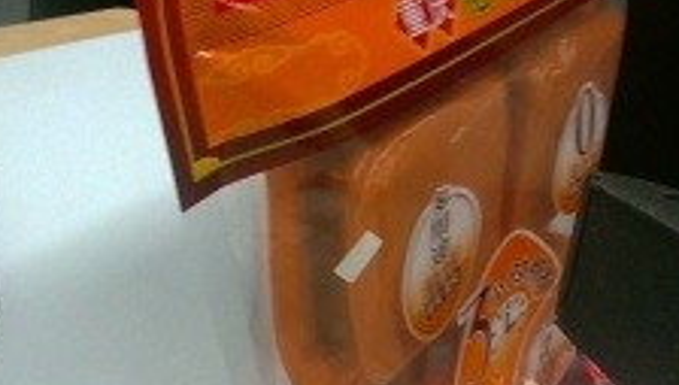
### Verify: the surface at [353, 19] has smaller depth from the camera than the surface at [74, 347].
yes

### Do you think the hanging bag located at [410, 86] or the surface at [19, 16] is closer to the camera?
the hanging bag located at [410, 86]

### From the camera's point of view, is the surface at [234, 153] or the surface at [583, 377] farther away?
the surface at [583, 377]

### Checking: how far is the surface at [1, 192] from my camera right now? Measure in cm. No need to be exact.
approx. 29 cm

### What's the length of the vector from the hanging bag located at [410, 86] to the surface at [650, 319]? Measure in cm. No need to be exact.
approx. 7 cm

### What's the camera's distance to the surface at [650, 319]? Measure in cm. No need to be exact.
approx. 9 cm

